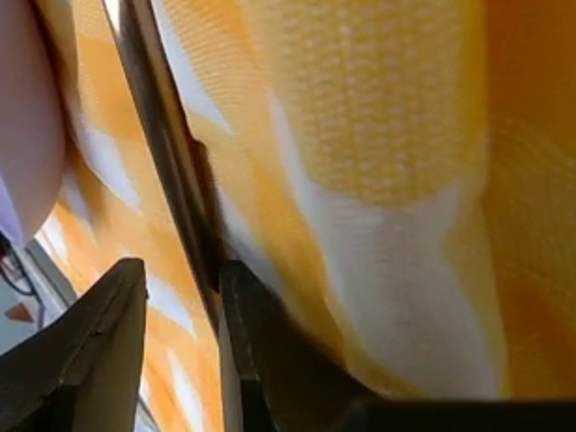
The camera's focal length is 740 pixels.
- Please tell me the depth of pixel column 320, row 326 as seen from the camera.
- 10.8 centimeters.
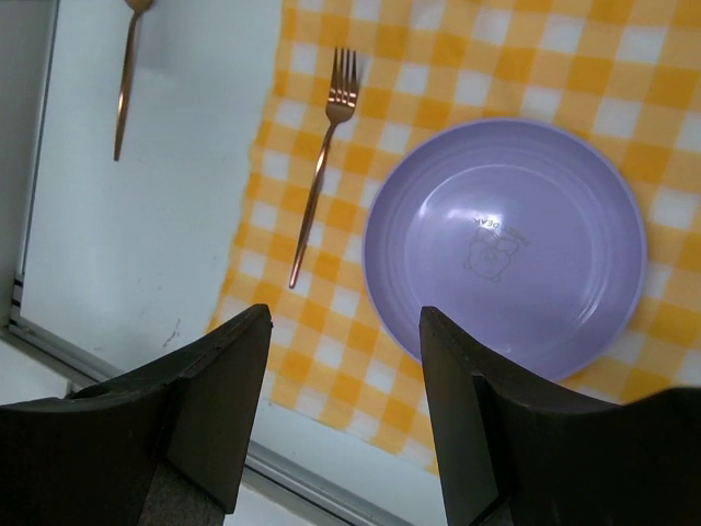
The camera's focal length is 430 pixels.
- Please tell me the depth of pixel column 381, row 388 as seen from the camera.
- 37.4 centimeters.
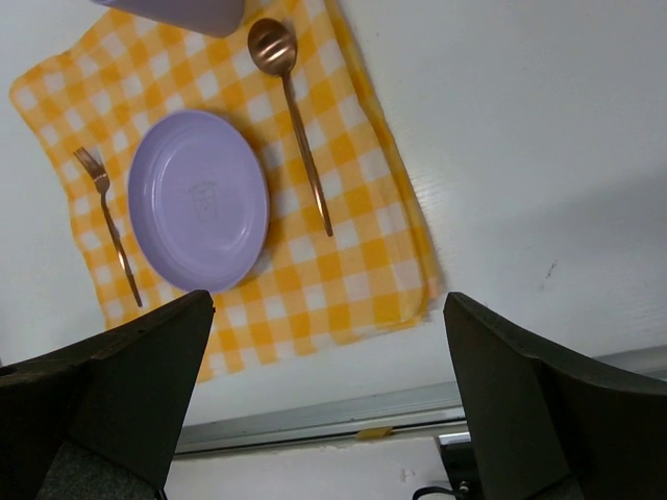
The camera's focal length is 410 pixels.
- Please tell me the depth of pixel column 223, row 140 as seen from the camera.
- 42.5 centimeters.
